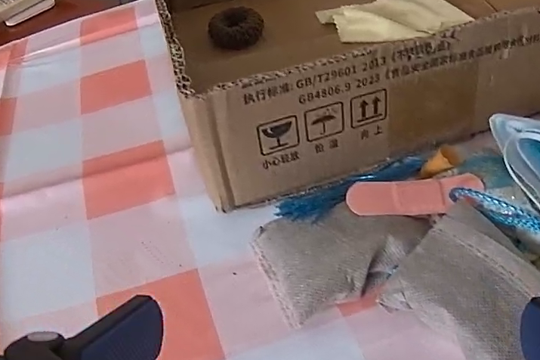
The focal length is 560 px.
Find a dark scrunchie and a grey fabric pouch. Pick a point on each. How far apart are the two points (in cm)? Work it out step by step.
Dark scrunchie: pixel (236, 27), depth ≈ 39.2 cm
Grey fabric pouch: pixel (333, 259), depth ≈ 24.8 cm
Gap in the image plane ≈ 15.9 cm
Depth gap = 39.2 − 24.8 = 14.4 cm
Straight-line distance = √(gap in the image plane² + depth gap²) = √(15.9² + 14.4²) = 21.5 cm
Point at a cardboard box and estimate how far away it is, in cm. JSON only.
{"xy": [303, 109], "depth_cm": 26.9}
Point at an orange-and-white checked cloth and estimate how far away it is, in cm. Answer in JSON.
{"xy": [77, 197], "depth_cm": 30.8}
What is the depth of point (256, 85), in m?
0.249
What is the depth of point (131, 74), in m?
0.411
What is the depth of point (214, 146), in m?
0.260
